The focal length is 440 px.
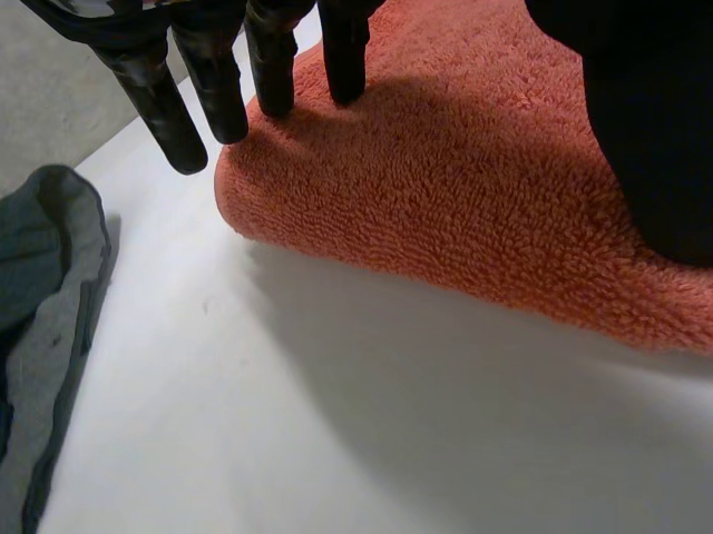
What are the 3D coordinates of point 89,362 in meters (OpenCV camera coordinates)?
(-0.136, 0.047, 0.221)

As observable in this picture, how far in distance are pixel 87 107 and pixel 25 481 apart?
21.80 inches

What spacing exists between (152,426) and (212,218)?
12.9 cm

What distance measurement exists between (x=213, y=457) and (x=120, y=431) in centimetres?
5.4

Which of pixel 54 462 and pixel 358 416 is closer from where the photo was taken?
pixel 358 416

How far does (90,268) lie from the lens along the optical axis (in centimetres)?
27.9

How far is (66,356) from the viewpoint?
0.221 metres

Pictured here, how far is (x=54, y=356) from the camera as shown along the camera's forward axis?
0.739 ft

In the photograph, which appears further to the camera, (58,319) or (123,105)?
(123,105)

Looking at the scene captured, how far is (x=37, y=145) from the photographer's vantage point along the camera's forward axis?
0.563 metres

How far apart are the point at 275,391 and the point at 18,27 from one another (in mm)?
610

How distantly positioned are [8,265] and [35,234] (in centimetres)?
2.6

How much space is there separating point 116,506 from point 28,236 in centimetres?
22.5

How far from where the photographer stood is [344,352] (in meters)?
0.160

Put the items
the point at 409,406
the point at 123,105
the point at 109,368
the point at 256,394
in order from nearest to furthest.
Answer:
the point at 409,406 → the point at 256,394 → the point at 109,368 → the point at 123,105

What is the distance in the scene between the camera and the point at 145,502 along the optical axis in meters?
0.154

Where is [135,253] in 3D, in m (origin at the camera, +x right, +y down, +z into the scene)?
(-0.144, -0.011, 0.283)

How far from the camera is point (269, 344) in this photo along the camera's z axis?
176 millimetres

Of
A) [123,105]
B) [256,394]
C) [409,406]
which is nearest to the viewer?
[409,406]

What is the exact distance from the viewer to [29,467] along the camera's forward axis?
17.9 cm

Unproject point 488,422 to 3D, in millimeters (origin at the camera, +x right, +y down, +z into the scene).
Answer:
(39, 45, 129)

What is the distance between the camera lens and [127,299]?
246mm

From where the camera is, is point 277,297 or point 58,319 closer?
point 277,297
